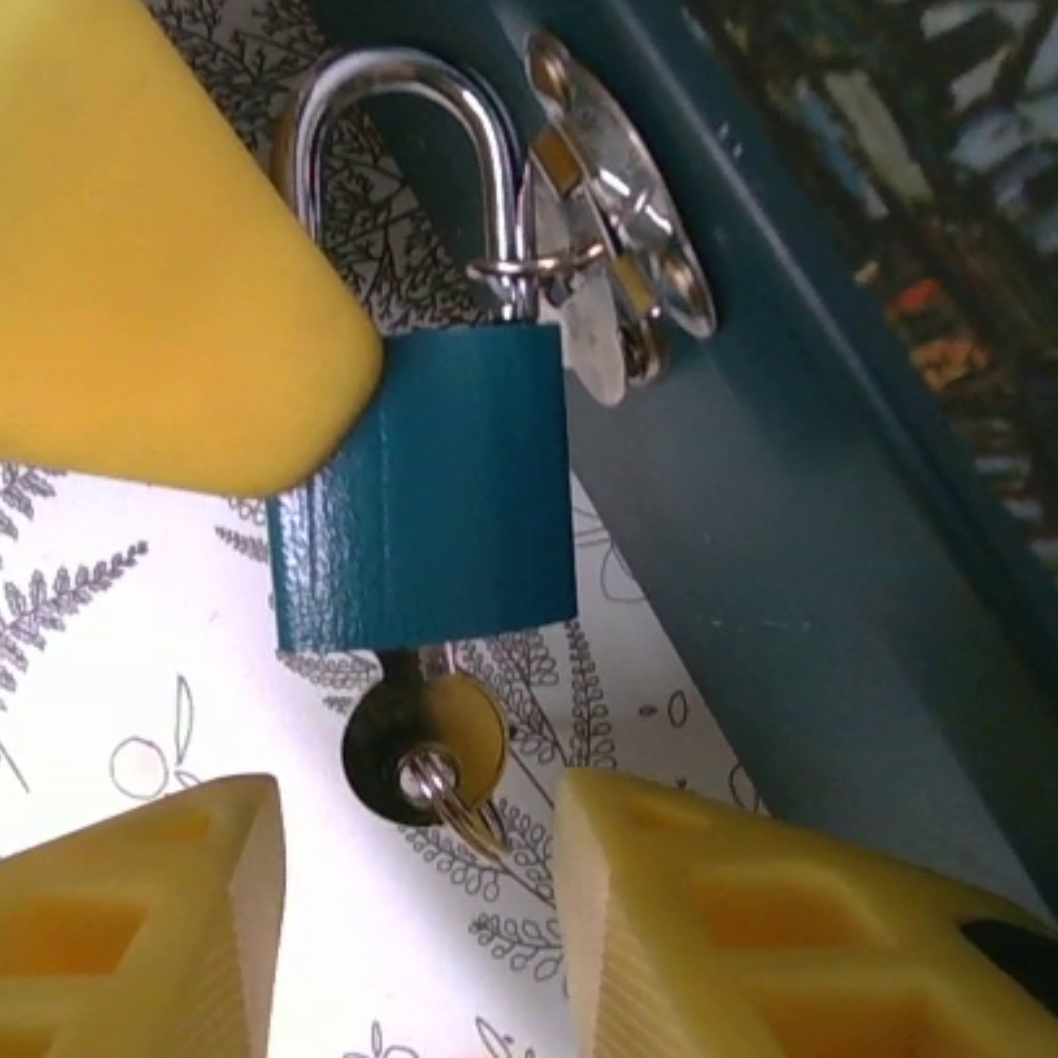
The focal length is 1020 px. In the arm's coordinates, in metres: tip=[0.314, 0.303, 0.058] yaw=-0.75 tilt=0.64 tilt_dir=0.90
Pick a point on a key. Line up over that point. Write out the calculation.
Key: pixel (422, 742)
Spot straight below the gripper: (420, 806)
Gap right in the image ~ 0.001 m
Gap up in the image ~ 0.006 m
Image right, in the arm's axes = (cos(yaw), sin(yaw)) = (cos(-0.75), sin(-0.75)) = (0.732, -0.682)
Image up, in the arm's axes = (-sin(yaw), cos(yaw)) = (0.682, 0.732)
Move = gap right * image right + gap up * image up = 0.001 * (0.732, -0.682) + 0.006 * (0.682, 0.732) = (0.005, 0.004) m
New position = tip + move = (0.314, 0.303) + (0.005, 0.004) = (0.319, 0.307) m
Distance to move = sqrt(0.005**2 + 0.004**2) = 0.006 m
Already lined up (within 0.02 m)? 0.006 < 0.02, so yes
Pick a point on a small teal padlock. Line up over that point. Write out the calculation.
Small teal padlock: pixel (427, 503)
Spot straight below the gripper: (420, 806)
Gap right in the image ~ 0.002 m
Gap up in the image ~ 0.028 m
Image right, in the arm's axes = (cos(yaw), sin(yaw)) = (cos(-0.75), sin(-0.75)) = (0.732, -0.682)
Image up, in the arm's axes = (-sin(yaw), cos(yaw)) = (0.682, 0.732)
Move = gap right * image right + gap up * image up = 0.002 * (0.732, -0.682) + 0.028 * (0.682, 0.732) = (0.021, 0.019) m
New position = tip + move = (0.314, 0.303) + (0.021, 0.019) = (0.335, 0.322) m
Distance to move = sqrt(0.021**2 + 0.019**2) = 0.028 m
Already lined up (within 0.02 m)? 0.028 >= 0.02, so no
